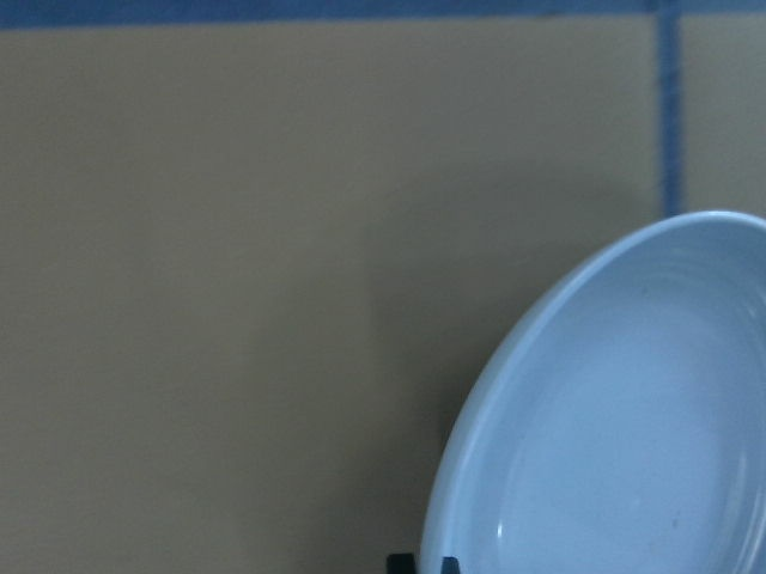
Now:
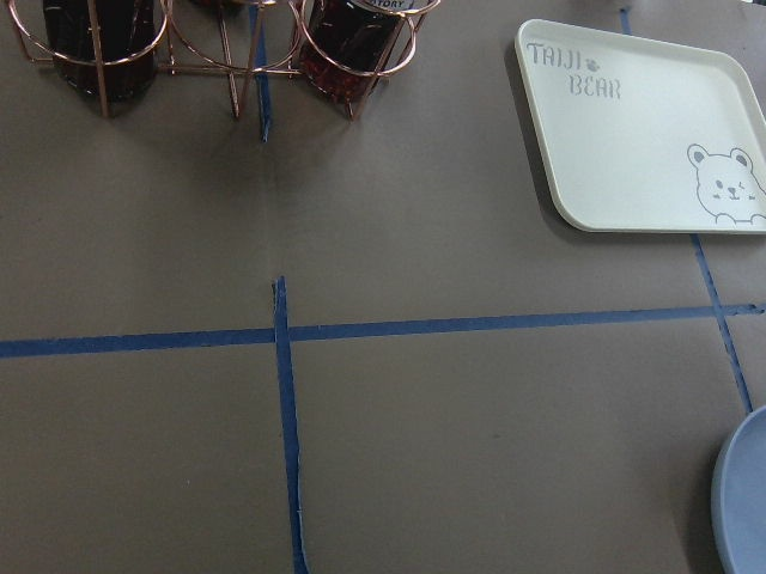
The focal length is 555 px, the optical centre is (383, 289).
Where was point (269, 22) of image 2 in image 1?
out of view
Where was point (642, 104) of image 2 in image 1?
out of view
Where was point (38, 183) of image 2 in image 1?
out of view
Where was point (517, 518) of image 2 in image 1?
out of view
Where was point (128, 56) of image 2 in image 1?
out of view
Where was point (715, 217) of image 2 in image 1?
out of view
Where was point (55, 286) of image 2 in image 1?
out of view
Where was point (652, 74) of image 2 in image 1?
out of view
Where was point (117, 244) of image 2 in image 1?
out of view
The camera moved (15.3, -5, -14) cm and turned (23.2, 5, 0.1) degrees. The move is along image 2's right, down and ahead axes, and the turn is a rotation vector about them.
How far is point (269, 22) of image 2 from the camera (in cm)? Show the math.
Same point in image 1: out of view, so can't triangulate
Depth by eye: about 44.3 cm
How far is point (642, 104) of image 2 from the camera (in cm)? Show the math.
Same point in image 1: out of view, so can't triangulate
Depth by eye: about 55.6 cm
